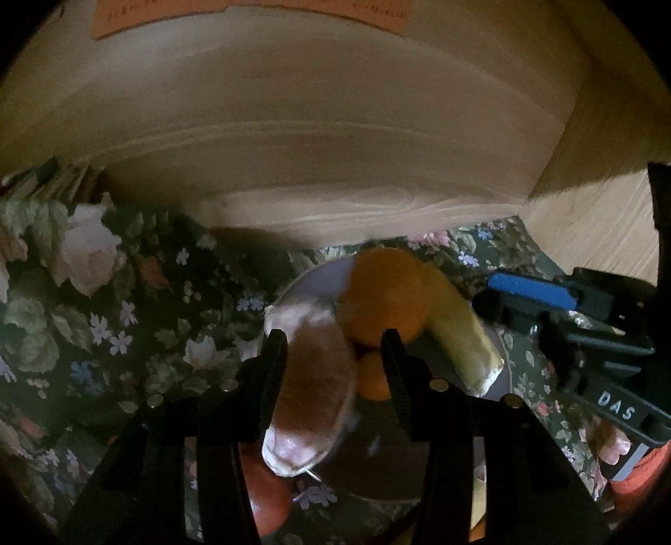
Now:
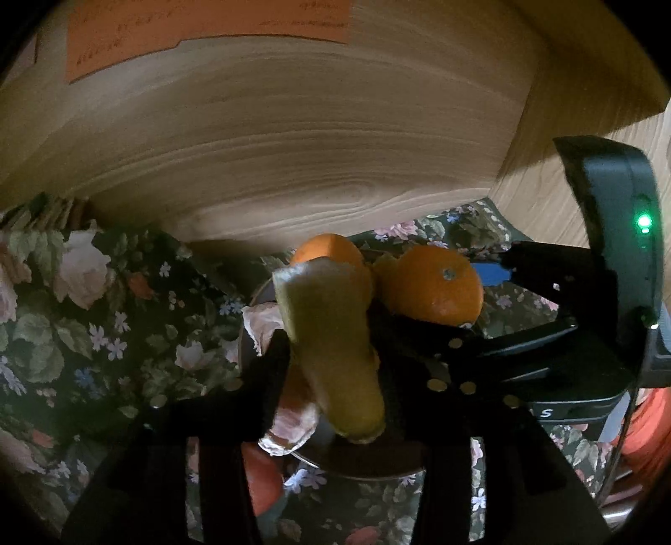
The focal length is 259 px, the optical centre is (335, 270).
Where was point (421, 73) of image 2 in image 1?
[475, 80]
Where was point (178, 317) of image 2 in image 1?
[192, 311]
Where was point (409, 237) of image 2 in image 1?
[441, 248]
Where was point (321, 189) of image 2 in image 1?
[359, 187]
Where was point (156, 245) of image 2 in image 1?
[175, 229]
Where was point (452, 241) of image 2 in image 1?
[482, 257]
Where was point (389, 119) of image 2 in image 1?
[439, 123]
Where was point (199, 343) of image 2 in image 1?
[212, 340]
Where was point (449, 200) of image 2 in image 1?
[481, 214]
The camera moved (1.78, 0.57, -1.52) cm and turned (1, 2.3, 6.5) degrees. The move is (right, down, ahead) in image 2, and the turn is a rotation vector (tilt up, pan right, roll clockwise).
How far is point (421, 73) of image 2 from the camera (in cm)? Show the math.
In image 1: (475, 80)
Lens distortion: too large to triangulate
Depth by eye ≈ 17.8 cm
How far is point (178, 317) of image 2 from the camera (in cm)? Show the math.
In image 1: (192, 311)
Lens distortion: too large to triangulate
Depth by eye ≈ 15.4 cm
